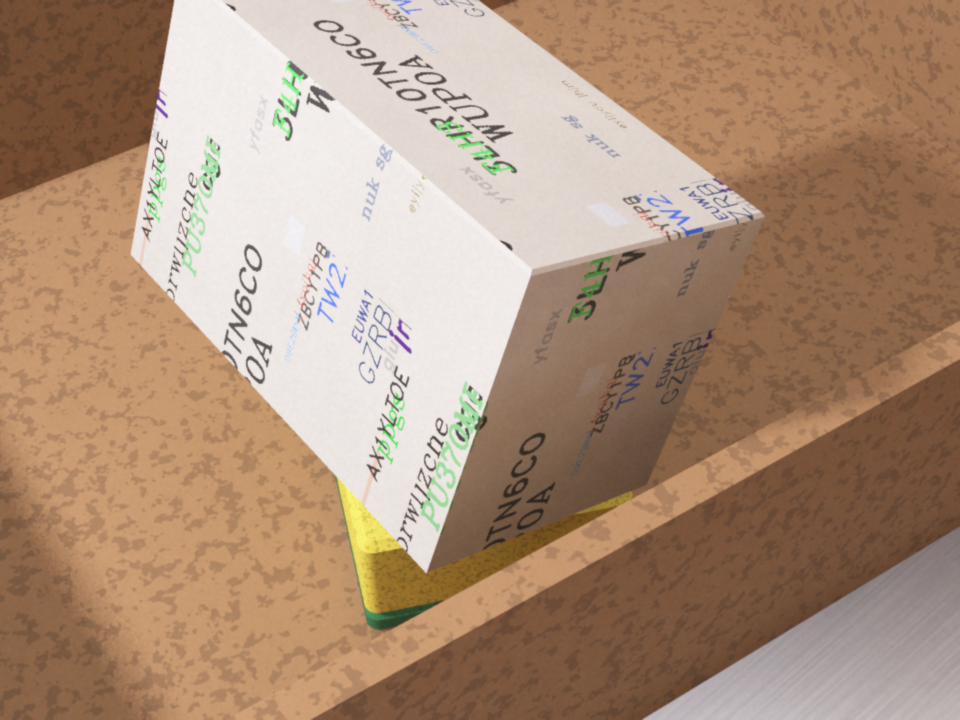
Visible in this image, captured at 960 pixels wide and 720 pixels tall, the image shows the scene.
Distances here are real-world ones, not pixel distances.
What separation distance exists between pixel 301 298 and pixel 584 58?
23.0 cm

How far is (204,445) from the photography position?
417 mm

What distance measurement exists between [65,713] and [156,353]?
0.374ft

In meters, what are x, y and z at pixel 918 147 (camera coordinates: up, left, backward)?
(0.067, -0.138, -0.498)

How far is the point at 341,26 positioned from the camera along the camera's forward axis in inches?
13.33

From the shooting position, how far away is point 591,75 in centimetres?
52.5

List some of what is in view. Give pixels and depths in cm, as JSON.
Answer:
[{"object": "box", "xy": [434, 255], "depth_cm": 29.8}]

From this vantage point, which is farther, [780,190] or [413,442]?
[780,190]

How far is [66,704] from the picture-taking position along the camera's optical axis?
14.34 inches

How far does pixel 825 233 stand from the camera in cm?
47.1

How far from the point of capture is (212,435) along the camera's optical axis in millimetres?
420

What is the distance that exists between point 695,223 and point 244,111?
9.9 cm

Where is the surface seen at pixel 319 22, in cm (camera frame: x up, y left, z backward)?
(7.2, 3.4, -33.7)

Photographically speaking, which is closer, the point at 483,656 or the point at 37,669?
the point at 483,656

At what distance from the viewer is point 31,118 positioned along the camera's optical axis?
473mm

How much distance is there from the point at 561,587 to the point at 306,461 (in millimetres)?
129

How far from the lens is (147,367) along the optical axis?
437 millimetres

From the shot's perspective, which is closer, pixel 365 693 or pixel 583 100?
pixel 365 693
